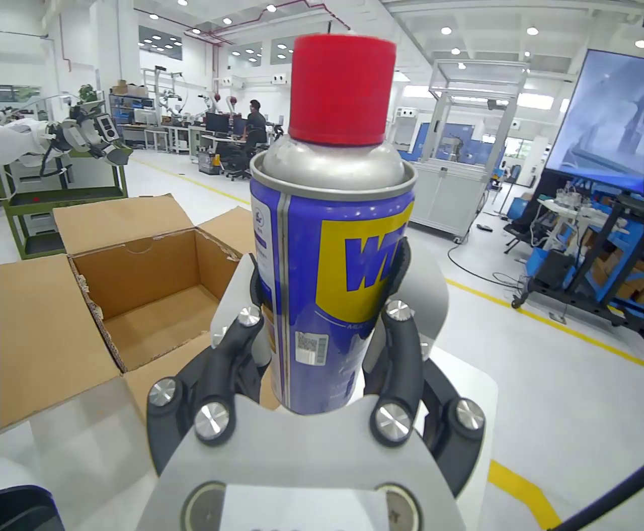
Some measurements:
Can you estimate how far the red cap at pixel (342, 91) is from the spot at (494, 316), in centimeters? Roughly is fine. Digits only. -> 224
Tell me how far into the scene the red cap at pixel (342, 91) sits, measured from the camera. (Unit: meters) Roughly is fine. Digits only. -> 0.06
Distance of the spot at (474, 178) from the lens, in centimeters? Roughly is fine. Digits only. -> 273
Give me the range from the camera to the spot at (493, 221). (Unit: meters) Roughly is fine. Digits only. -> 4.18
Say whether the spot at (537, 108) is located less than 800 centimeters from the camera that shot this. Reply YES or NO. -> YES
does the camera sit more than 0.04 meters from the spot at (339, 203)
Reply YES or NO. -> YES
